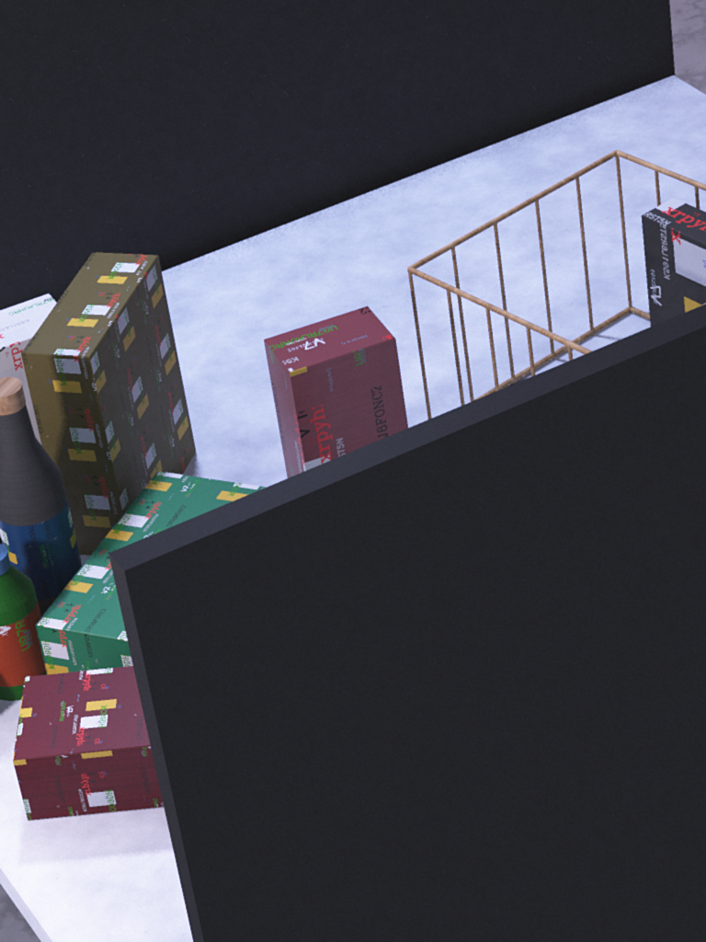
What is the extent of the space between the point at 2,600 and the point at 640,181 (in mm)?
935

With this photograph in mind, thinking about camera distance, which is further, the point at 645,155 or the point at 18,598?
the point at 645,155

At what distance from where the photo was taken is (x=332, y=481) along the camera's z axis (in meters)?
1.572

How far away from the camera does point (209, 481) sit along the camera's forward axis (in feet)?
8.173

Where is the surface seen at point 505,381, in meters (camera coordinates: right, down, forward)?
(0.139, -0.082, 2.667)

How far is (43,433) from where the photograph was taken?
8.096 feet

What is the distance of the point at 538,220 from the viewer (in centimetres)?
261.5

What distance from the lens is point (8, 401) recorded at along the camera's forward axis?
232.9cm

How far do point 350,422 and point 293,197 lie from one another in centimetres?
57.4

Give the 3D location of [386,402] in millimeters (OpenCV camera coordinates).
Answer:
(28, -58, 2469)

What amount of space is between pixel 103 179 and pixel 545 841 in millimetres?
1252

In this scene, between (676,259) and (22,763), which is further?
(676,259)

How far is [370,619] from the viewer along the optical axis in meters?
1.629

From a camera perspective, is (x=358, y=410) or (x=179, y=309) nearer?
(x=358, y=410)

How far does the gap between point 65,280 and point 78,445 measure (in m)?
0.466

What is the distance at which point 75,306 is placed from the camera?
2475mm

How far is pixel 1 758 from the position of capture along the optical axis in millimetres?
2318
